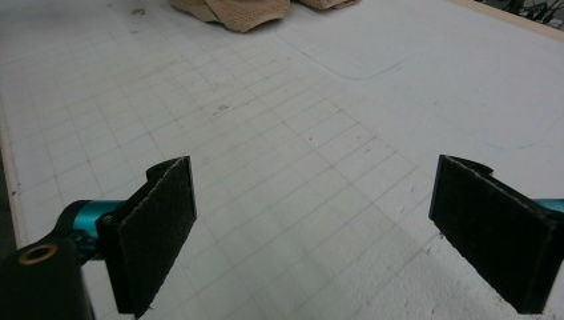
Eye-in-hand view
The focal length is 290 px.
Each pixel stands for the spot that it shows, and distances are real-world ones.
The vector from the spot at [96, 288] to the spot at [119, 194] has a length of 63 millimetres.
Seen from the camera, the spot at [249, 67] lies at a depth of 290 millimetres.
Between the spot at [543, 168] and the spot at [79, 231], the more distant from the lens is the spot at [543, 168].
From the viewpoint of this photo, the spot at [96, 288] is 158 millimetres away.
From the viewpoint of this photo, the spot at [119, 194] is 198 millimetres away.
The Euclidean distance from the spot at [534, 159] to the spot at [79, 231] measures 272 millimetres.
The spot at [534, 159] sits 209 millimetres from the camera.
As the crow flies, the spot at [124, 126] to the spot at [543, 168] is 321 millimetres.
